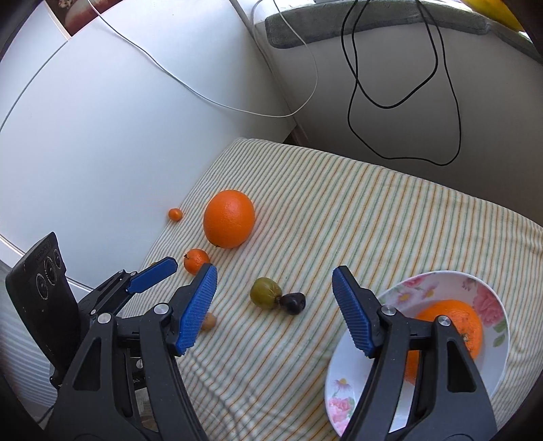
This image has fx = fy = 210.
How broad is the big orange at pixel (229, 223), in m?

Approximately 0.064 m.

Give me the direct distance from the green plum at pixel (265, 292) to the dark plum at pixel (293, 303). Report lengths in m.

Approximately 0.031 m.

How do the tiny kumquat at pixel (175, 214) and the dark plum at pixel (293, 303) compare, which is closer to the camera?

The dark plum.

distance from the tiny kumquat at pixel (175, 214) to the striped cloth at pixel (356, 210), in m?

Approximately 0.298 m.

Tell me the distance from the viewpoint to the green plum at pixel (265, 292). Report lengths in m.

Approximately 0.200 m.

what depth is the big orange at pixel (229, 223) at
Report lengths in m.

Approximately 0.240 m.

